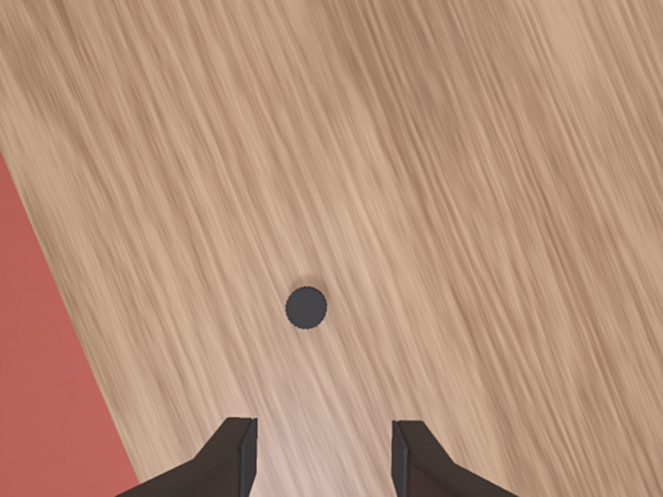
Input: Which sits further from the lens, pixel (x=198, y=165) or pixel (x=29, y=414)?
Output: pixel (x=29, y=414)
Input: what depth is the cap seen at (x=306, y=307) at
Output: 28.0 cm
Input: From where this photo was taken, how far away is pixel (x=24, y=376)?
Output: 90.7 cm
